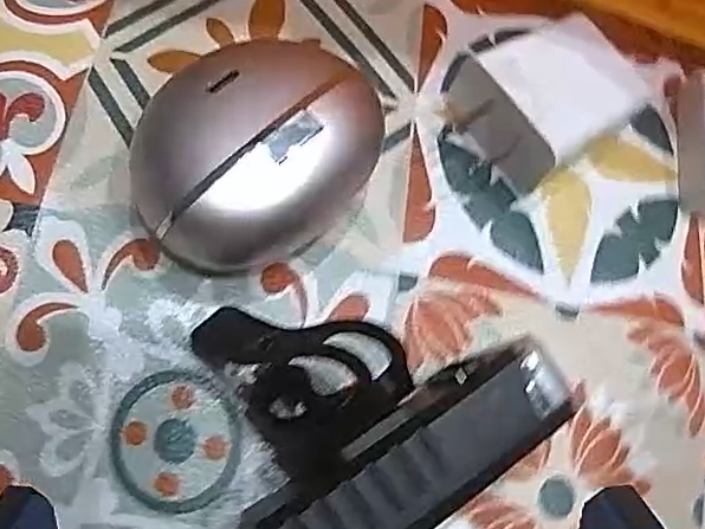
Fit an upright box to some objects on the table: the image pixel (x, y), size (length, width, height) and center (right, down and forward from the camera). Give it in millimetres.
- white power adapter: [531, 102], [50, 36, 24], [54, -44, 194] mm

